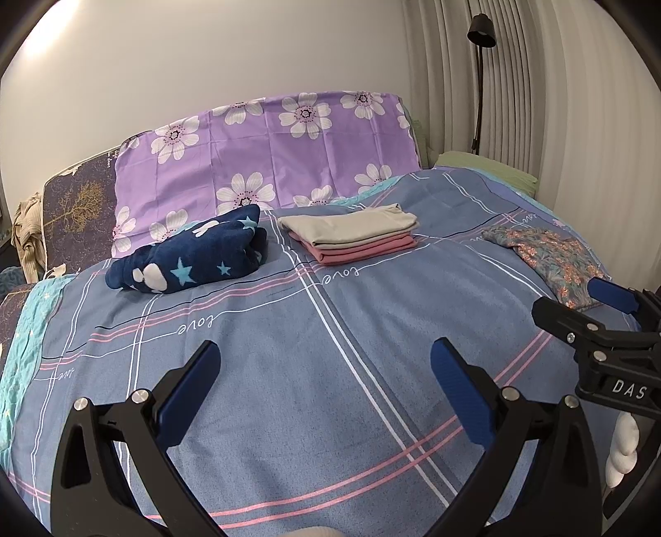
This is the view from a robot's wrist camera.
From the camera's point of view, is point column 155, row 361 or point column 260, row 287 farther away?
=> point column 260, row 287
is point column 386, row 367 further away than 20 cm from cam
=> yep
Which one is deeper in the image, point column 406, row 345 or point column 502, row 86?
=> point column 502, row 86
